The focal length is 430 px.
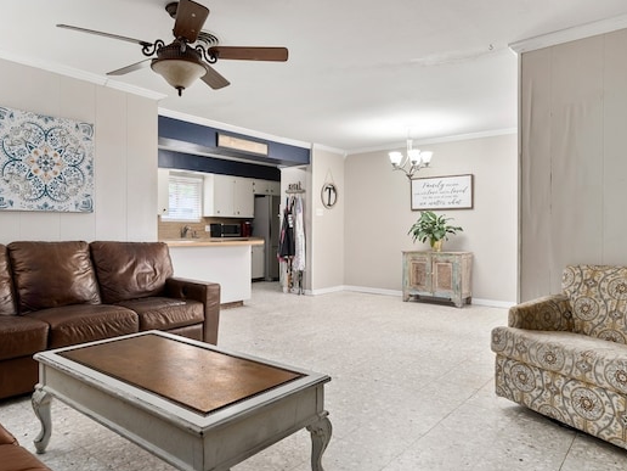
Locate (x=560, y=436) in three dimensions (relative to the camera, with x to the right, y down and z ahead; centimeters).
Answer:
(127, 103, 227)

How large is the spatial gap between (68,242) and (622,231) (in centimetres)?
406

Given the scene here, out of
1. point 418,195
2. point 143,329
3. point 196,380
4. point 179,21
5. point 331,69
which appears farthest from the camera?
point 418,195

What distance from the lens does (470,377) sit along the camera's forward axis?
10.3 feet

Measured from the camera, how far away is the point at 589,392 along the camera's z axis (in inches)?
85.3

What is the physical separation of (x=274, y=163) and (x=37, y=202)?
4070 mm

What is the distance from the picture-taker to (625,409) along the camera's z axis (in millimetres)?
2027

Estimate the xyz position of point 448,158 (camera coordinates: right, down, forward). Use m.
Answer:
(2.00, -1.14, 6.45)

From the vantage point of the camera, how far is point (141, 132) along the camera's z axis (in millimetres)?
4308

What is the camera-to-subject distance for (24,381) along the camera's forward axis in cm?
261

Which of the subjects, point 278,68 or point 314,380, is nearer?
point 314,380

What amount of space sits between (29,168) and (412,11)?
313cm

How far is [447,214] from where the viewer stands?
21.3 feet

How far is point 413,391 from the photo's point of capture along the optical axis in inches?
113

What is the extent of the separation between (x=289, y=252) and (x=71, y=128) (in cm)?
390

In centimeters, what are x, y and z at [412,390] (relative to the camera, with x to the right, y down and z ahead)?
(66, 102, 290)

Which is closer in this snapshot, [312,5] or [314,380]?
[314,380]

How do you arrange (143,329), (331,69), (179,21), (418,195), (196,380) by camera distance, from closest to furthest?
(196,380) < (179,21) < (143,329) < (331,69) < (418,195)

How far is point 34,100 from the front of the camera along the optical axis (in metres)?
3.52

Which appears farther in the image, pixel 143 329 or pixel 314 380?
pixel 143 329

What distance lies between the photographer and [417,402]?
106 inches

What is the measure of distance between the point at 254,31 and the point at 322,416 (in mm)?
2512

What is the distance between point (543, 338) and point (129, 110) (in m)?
3.98
